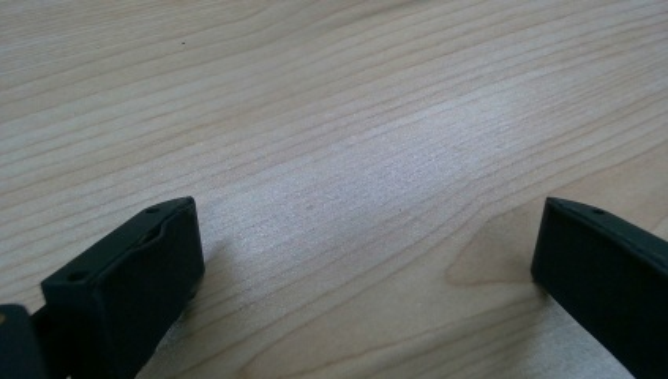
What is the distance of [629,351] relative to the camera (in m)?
0.065

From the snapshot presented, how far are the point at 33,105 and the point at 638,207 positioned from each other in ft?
0.683

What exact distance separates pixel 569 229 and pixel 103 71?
16.1 cm

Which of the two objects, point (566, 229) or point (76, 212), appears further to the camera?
point (76, 212)

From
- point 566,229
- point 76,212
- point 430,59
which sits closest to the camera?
point 566,229

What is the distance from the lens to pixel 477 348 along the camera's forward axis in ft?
0.290

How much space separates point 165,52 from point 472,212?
12.9 cm

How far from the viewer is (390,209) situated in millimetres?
106

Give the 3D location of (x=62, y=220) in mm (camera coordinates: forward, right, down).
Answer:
(104, -83, 9)

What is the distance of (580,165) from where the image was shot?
0.113 metres

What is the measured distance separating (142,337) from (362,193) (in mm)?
68

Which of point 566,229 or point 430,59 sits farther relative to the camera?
point 430,59

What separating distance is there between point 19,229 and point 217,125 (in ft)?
0.217

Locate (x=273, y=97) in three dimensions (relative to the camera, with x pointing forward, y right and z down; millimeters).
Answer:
(125, -22, -34)

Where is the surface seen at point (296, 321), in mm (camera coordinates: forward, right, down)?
(91, -10, 35)

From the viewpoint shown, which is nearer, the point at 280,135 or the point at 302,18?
the point at 280,135

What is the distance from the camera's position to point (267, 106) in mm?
123

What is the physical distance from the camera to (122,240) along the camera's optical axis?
2.50 inches

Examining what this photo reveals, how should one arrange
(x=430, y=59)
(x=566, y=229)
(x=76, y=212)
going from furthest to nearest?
(x=430, y=59) > (x=76, y=212) > (x=566, y=229)

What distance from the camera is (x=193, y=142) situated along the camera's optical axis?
116mm

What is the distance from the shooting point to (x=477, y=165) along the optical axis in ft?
0.370

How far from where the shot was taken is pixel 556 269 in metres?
0.080

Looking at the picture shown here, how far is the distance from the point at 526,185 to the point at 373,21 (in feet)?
0.294
